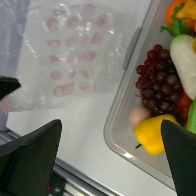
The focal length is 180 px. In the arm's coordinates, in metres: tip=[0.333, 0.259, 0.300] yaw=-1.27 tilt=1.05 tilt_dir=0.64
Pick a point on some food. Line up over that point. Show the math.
Food: at (189, 65)
Where the gripper would land: (175, 118)
Error right in the picture ≈ 0.044 m
Error up in the picture ≈ 0.093 m
Picture right, in the arm's axes = (cos(yaw), sin(yaw)) = (cos(-1.27), sin(-1.27)) = (0.296, -0.955)
Picture up, in the arm's axes = (-sin(yaw), cos(yaw)) = (0.955, 0.296)
Move = error right × picture right + error up × picture up = 0.044 × (0.296, -0.955) + 0.093 × (0.955, 0.296) = (0.102, -0.014) m
Goal = tip + move = (0.333, 0.259) + (0.102, -0.014) = (0.435, 0.245) m
Length of the move = √(0.102² + (-0.014)²) = 0.103 m
Lined up to begin with (within 0.02 m)? 0.103 ≥ 0.02, so no
